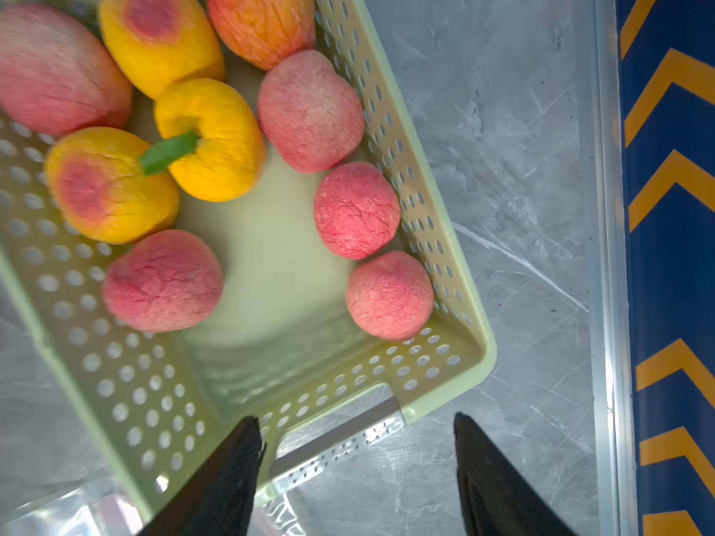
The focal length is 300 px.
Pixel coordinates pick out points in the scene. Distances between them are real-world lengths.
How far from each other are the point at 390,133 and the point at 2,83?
0.202 meters

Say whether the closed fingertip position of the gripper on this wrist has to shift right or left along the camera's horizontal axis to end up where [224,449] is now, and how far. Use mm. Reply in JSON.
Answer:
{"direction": "left", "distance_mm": 35}

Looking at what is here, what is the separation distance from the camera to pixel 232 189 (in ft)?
0.603

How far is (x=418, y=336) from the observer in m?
0.227

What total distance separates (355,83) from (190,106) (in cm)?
9.8

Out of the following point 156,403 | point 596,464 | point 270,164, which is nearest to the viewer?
point 156,403

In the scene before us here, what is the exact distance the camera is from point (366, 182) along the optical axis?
0.181m

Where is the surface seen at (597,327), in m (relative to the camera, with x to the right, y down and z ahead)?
(0.223, 0.051, 0.282)

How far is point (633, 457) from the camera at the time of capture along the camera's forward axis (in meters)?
0.338

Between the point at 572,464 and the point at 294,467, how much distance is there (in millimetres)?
274

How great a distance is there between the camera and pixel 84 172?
0.529ft

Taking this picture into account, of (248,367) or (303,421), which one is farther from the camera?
(248,367)

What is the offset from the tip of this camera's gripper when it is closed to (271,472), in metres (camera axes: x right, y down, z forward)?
(-0.048, 0.058, 0.074)

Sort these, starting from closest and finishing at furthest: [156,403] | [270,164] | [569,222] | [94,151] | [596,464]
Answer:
1. [94,151]
2. [156,403]
3. [270,164]
4. [569,222]
5. [596,464]

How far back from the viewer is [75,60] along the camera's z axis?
157 mm

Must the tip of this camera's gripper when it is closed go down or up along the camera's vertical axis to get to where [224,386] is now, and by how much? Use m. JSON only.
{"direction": "down", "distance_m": 0.037}

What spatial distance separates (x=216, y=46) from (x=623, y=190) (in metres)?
0.383

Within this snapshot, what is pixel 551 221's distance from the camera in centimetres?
26.2

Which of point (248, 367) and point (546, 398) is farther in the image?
point (546, 398)

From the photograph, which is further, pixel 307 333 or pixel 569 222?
pixel 569 222

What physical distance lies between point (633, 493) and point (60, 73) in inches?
23.27

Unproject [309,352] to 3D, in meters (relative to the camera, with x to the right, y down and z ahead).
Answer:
(-0.039, 0.062, 0.242)

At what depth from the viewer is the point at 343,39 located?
17.5cm

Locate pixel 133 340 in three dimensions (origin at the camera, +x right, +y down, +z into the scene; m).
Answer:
(-0.145, 0.043, 0.195)

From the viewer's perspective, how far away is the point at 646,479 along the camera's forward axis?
33.9cm

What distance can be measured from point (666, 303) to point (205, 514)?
406 millimetres

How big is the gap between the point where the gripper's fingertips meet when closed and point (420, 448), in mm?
205
